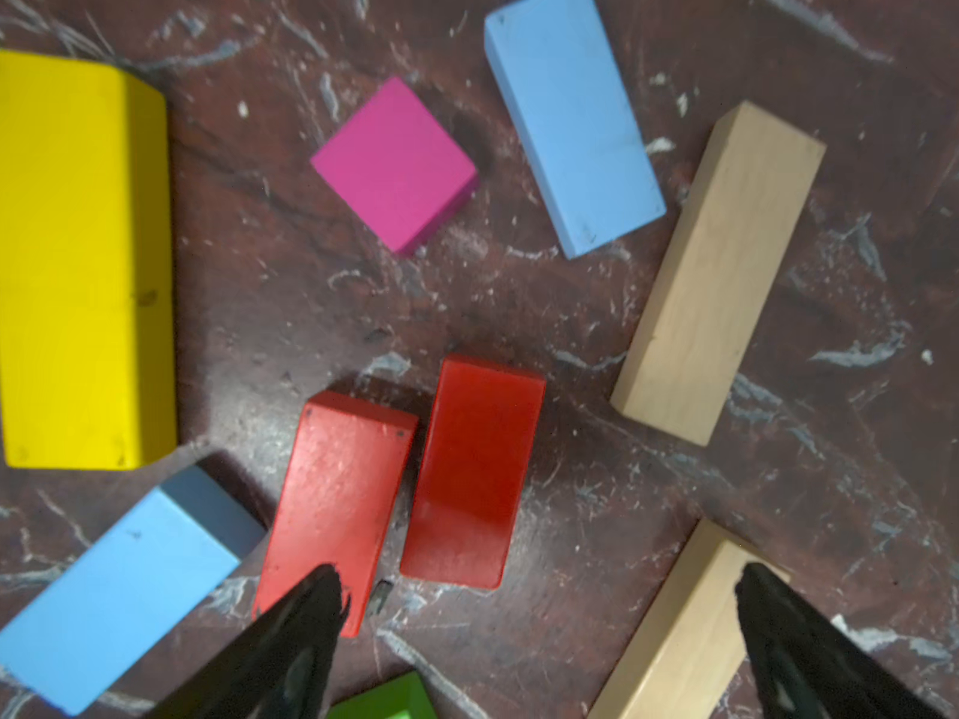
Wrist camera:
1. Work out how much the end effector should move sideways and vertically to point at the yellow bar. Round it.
Left by 11 centimetres and up by 6 centimetres.
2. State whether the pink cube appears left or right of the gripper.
Left.
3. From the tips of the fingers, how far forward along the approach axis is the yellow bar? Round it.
3 centimetres.
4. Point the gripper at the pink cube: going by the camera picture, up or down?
Up.
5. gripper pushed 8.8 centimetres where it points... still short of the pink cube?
Nope.
